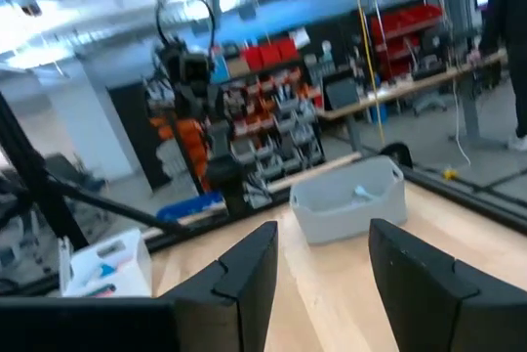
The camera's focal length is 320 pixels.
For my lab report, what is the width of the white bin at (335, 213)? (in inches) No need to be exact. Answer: 7 in
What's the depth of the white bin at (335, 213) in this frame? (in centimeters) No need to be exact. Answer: 52 cm
